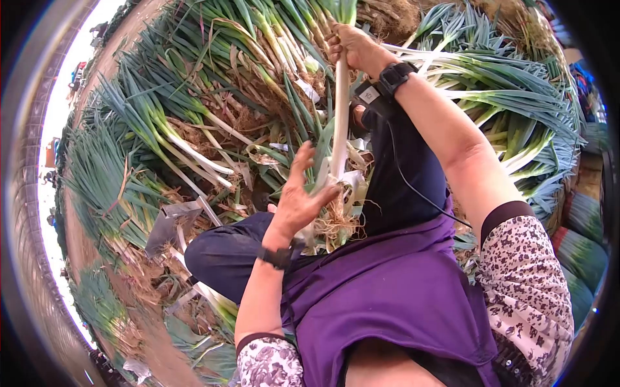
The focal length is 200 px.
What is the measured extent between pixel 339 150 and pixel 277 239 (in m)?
0.180

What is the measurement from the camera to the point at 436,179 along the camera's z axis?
325mm

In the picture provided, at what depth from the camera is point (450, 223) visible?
1.074ft

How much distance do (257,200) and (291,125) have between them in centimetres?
34.4

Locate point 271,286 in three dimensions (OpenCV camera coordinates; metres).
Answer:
(-0.070, 0.146, 0.300)

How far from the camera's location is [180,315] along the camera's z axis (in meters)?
1.034

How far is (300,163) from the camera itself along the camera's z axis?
1.051 ft

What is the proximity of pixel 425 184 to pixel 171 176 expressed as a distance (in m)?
1.025

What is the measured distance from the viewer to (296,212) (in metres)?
0.307

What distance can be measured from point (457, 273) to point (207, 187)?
1003mm

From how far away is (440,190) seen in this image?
1.070 feet

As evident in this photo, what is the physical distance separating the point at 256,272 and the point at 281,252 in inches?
2.16

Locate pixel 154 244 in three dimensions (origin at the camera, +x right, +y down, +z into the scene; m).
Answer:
(-0.619, 0.179, 0.573)

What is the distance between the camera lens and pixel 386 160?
0.337 m

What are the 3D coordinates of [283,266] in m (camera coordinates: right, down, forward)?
(-0.052, 0.113, 0.316)

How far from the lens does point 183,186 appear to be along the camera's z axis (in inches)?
32.95

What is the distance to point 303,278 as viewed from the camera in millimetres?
371
